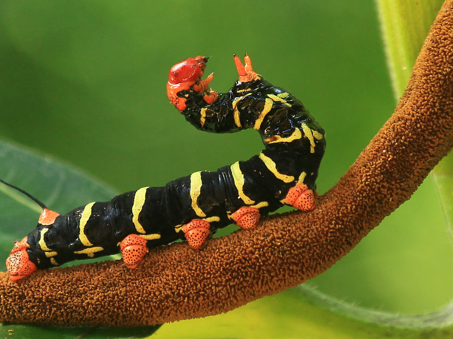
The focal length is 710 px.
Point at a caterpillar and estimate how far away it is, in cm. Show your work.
Position in the image: (199, 188)
Edges: (10, 277), (312, 116)
Size in the image = sqrt((312 - 10)^2 + (277 - 116)^2) = 342 px
Actual size: about 7.7 cm
Distance = focal length * actual size / size in the image = 710 * 7.7 / 342 = 16.0 cm
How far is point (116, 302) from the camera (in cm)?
14.8
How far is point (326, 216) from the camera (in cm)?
14.2
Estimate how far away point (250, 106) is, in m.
0.161
